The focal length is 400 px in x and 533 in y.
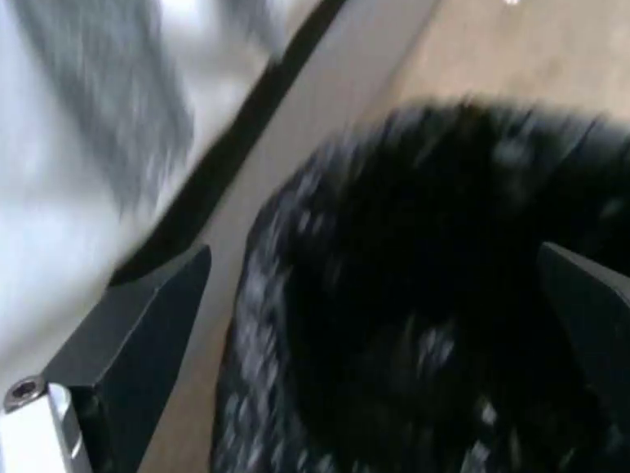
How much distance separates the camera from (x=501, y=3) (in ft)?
2.743

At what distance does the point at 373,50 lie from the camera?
587 millimetres

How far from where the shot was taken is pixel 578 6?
0.823 m

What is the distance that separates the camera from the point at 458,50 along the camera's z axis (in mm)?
759

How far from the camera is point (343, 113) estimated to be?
1.888ft

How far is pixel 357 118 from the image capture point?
25.37 inches

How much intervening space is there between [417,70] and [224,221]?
484 millimetres

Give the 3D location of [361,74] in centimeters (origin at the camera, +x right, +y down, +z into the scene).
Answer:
(6.9, -17.6, 58.2)

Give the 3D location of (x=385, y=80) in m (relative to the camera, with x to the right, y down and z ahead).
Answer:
(0.124, -0.203, 0.693)

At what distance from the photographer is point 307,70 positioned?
43.7 centimetres

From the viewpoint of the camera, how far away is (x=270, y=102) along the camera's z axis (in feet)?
1.216

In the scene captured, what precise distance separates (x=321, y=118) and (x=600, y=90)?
21.14 inches

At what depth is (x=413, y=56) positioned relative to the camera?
2.473ft

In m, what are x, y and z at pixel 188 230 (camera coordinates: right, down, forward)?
(-0.095, -0.003, 0.309)

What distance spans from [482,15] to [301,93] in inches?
22.38

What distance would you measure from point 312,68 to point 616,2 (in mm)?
793
